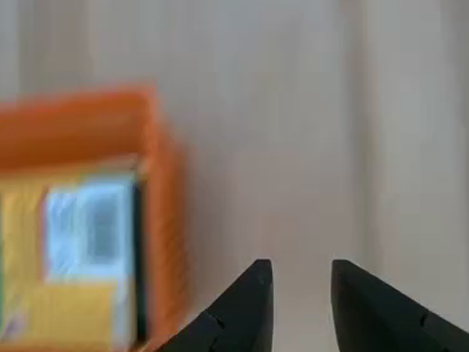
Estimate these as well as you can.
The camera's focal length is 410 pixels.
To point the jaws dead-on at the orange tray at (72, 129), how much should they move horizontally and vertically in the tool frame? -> Left 3.6 inches, then up 1.0 inches
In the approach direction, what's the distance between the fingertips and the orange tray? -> 3.1 inches
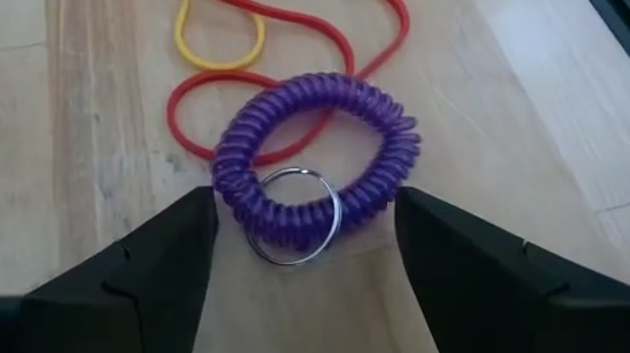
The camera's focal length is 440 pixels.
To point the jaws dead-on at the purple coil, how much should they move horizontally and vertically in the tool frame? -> Left 0.1 inches, then down 0.1 inches
